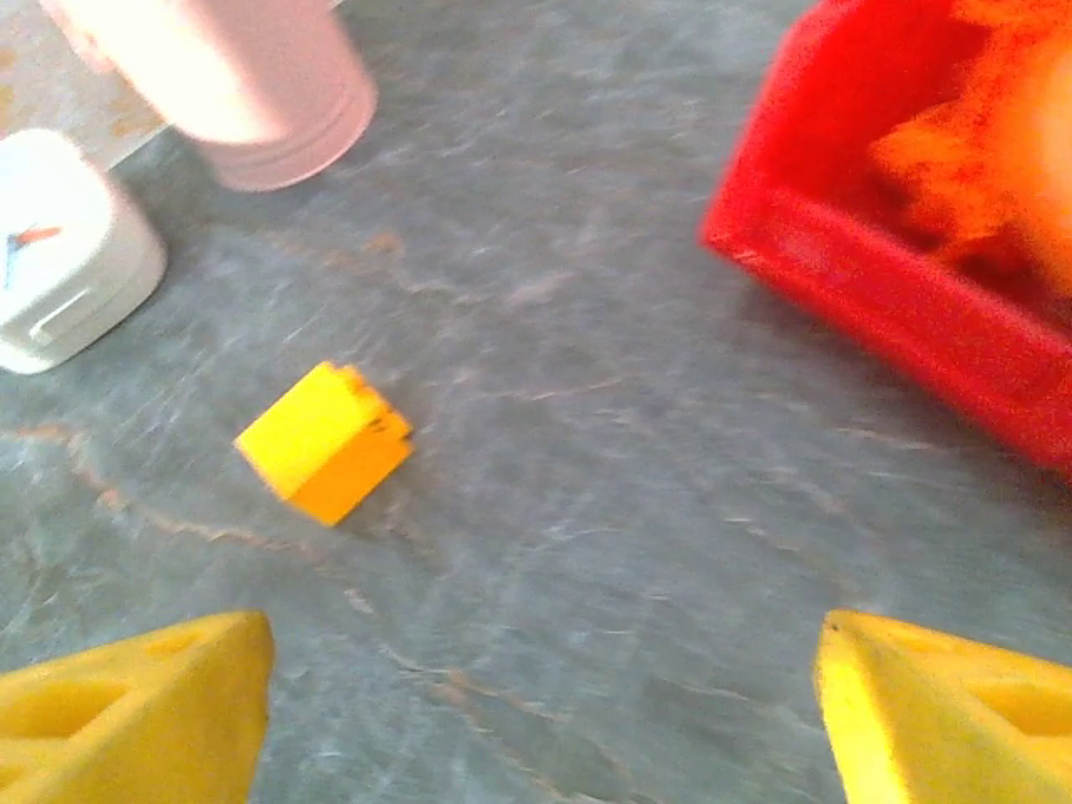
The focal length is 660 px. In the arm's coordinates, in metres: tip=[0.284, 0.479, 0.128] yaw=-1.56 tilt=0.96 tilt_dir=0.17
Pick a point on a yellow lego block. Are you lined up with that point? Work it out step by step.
Yellow lego block: pixel (329, 443)
Going straight down, the gripper lands at: (627, 694)
Offset right in the image ~ -0.085 m
Offset up in the image ~ 0.071 m
Image right, in the arm's axes = (cos(yaw), sin(yaw)) = (cos(-1.56), sin(-1.56)) = (0.011, -1.000)
Image up, in the arm's axes = (-sin(yaw), cos(yaw)) = (1.000, 0.011)
Move = offset right * image right + offset up * image up = -0.085 * (0.011, -1.000) + 0.071 * (1.000, 0.011) = (0.070, 0.086) m
Goal = tip + move = (0.284, 0.479) + (0.070, 0.086) = (0.354, 0.565) m
Length of the move = sqrt(0.070**2 + 0.086**2) = 0.111 m
Lined up (within 0.02 m)? 0.111 >= 0.02, so no
